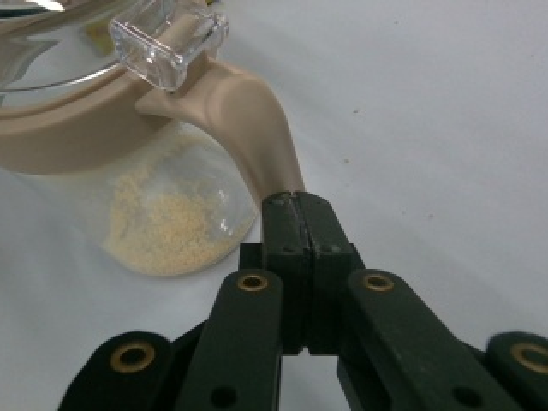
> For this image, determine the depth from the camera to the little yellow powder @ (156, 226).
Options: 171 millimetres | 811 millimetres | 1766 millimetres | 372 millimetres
171 millimetres
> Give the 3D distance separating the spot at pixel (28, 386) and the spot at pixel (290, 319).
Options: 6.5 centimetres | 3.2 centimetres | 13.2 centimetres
13.2 centimetres
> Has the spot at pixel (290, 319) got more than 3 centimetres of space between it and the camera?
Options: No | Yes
Yes
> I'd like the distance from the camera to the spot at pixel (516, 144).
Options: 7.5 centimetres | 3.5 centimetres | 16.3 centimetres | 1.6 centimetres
16.3 centimetres
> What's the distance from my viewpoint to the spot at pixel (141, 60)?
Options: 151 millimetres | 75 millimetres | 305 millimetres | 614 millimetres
75 millimetres
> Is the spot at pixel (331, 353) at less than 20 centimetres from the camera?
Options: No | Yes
Yes
